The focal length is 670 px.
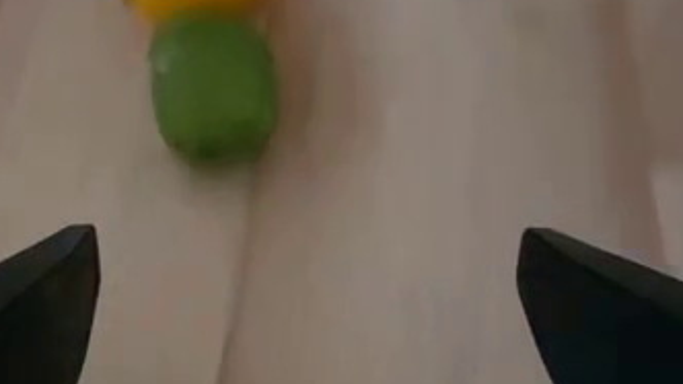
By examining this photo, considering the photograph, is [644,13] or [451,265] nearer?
[451,265]

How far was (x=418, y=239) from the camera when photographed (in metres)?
0.229

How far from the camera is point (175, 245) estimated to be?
8.70 inches

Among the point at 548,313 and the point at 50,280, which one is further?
the point at 548,313

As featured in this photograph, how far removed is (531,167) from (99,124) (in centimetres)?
15.6

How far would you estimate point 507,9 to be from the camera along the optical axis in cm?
27.1

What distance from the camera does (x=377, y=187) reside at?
23.6cm

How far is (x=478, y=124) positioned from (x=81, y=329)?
7.16 inches

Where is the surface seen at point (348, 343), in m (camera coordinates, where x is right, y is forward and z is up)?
(0.001, 0.213, -0.047)

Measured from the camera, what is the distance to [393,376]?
21.1 cm

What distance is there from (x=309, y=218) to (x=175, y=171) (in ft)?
0.165

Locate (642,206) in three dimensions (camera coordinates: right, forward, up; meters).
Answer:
(0.101, 0.241, -0.004)

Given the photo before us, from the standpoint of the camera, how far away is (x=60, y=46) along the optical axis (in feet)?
0.815

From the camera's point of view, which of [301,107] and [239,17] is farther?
[301,107]

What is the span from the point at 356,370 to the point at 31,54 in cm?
17.0

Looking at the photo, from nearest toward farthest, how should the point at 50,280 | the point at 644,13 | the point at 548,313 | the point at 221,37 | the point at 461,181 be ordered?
the point at 50,280 → the point at 548,313 → the point at 221,37 → the point at 461,181 → the point at 644,13

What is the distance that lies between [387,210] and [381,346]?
0.046 metres

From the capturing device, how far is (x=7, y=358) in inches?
2.86

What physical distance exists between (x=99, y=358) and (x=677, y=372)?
0.560ft

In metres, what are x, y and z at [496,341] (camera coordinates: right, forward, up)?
(0.047, 0.218, -0.046)

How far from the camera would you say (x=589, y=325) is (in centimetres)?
9.5

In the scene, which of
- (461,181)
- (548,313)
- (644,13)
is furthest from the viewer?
(644,13)

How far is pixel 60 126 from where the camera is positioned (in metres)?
0.235
